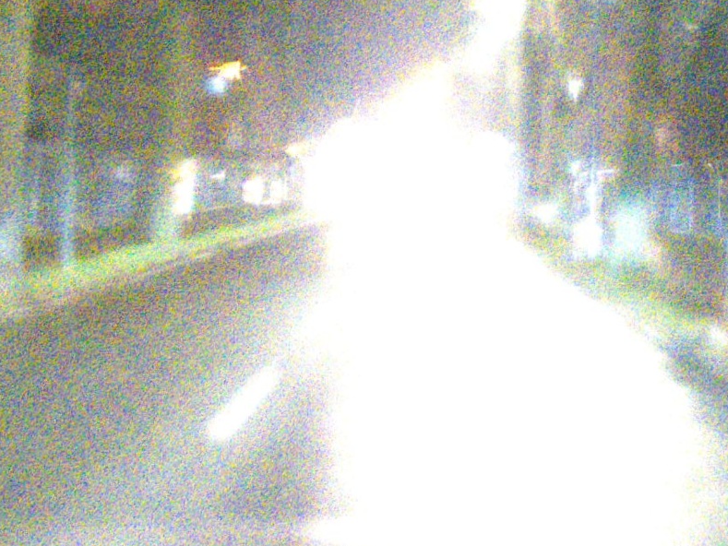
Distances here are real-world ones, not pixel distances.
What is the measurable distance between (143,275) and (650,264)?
26.1ft

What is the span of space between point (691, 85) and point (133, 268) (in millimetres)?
9309

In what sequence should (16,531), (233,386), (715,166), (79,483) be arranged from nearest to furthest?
1. (16,531)
2. (79,483)
3. (233,386)
4. (715,166)

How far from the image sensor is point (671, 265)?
893 inches

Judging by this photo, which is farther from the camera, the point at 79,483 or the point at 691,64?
the point at 691,64

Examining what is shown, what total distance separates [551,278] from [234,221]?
64.4 ft

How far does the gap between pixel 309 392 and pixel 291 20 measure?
152ft

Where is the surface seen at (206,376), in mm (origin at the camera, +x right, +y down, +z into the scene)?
(-1174, 734, 11341)

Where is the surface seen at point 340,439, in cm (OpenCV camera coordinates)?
(-12, 89, 853)

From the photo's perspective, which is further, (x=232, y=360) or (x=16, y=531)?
(x=232, y=360)

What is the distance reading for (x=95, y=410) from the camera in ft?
31.3

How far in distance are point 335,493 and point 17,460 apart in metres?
1.98

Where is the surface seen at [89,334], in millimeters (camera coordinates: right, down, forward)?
(-2615, 553, 14596)

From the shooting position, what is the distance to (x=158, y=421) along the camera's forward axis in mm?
9095

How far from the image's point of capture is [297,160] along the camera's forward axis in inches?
2784

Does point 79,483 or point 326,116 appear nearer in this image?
point 79,483

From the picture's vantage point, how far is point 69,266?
2307 cm

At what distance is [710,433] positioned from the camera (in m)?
8.72

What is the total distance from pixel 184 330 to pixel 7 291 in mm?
4019

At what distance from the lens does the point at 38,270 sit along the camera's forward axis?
2182 centimetres

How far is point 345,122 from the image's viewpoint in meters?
70.6

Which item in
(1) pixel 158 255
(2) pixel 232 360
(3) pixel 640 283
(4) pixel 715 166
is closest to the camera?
(2) pixel 232 360

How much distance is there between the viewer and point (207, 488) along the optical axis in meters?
7.20
